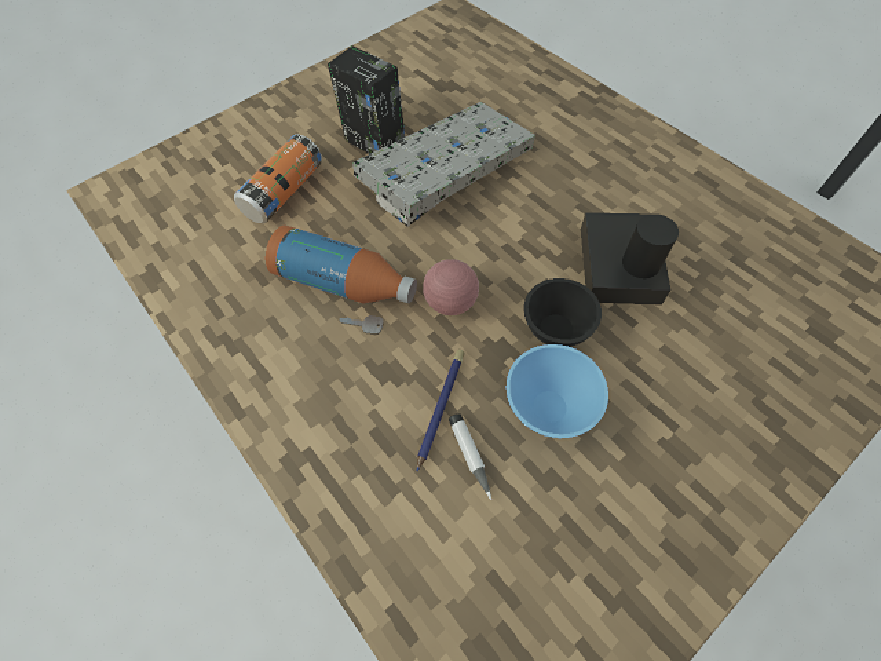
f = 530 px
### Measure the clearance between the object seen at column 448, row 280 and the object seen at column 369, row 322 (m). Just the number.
0.06

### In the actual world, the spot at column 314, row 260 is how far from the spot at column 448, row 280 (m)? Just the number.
0.16

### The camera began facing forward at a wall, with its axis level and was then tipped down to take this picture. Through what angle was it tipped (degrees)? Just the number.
60

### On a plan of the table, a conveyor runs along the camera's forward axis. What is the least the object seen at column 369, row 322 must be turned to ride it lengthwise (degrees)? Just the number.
75

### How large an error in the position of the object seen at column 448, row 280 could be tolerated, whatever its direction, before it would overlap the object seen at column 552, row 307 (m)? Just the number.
0.06

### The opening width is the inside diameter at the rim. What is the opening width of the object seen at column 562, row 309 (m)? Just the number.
0.08

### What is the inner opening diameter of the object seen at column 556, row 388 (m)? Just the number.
0.10

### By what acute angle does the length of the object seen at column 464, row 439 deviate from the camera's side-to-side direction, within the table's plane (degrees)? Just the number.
68

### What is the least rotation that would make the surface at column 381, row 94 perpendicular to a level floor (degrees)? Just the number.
0

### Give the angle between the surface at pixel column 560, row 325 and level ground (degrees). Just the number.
1

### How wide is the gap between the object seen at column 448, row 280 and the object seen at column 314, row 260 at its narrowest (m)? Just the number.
0.01

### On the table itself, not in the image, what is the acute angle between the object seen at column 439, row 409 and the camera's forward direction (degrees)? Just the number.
22

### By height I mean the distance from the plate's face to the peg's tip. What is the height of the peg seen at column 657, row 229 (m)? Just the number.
0.06

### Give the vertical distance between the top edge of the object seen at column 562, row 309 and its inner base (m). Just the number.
0.04

